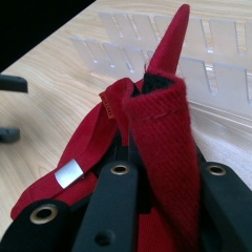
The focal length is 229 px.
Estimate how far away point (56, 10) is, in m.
0.845
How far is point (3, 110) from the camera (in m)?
0.399
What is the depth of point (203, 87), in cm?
23.8
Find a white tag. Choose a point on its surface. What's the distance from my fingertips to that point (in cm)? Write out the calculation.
Where the fingertips would meet: at (154, 139), depth ≈ 11.2 cm
White tag: at (70, 173), depth ≈ 22.0 cm
Forward = object depth − fingertip depth = 22.0 − 11.2 = 10.8 cm
Right of the fingertips ≈ -7.2 cm
Down from the fingertips ≈ 4.0 cm
Distance = √(forward² + right² + down²) = √(10.8² + (-7.2)² + 4.0²) = 13.6 cm
